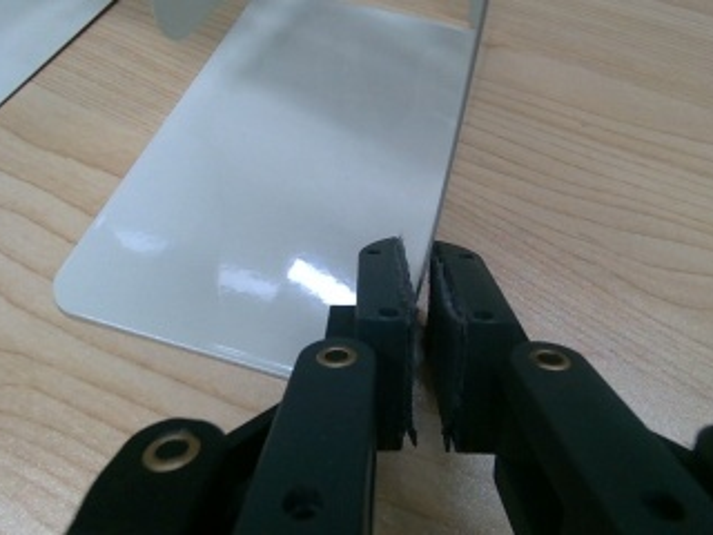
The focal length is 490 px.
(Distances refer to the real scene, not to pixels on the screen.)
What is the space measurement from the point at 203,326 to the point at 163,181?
4.7cm

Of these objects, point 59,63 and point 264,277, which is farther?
point 59,63

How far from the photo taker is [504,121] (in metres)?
0.147

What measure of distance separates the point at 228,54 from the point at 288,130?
0.139 feet

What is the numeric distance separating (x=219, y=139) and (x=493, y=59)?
9.5cm

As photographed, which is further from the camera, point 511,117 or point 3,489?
point 511,117

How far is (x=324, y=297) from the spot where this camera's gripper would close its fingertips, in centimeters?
2.1

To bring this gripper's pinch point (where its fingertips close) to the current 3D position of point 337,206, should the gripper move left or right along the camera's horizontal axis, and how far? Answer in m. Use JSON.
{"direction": "left", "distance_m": 0.018}

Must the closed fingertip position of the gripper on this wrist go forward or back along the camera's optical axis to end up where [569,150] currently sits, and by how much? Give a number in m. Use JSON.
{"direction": "forward", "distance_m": 0.029}

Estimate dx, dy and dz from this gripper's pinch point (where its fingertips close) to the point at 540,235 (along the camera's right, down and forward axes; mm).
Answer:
(35, -17, 13)

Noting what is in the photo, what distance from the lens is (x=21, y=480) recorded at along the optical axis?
97 mm

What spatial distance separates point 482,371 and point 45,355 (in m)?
0.097

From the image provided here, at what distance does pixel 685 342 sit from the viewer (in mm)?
109

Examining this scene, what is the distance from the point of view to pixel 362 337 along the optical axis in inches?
3.03

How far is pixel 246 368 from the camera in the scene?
0.356 ft

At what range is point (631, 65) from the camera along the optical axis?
0.525 feet

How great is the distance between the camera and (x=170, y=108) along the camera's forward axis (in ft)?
0.499

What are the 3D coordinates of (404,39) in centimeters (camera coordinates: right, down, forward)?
(1.7, -7.8, 16.5)

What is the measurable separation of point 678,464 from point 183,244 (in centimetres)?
11.2

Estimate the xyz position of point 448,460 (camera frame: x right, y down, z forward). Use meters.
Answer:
(0.019, 0.039, 0.097)

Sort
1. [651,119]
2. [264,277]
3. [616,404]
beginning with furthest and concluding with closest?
1. [651,119]
2. [264,277]
3. [616,404]

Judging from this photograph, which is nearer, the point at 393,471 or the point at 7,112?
the point at 393,471

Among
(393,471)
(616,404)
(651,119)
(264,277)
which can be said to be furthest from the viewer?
(651,119)

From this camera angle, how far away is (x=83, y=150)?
143mm

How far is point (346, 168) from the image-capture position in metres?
0.137

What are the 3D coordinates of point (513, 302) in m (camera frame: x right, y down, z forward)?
(0.038, 0.008, 0.115)

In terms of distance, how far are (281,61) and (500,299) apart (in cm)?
11.9
